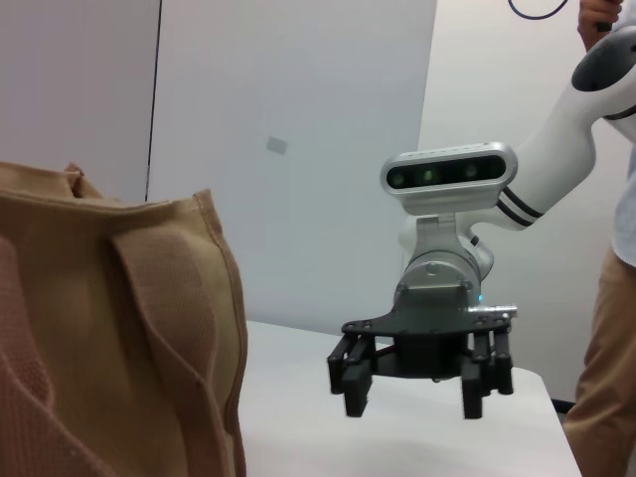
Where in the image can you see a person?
(606, 348)
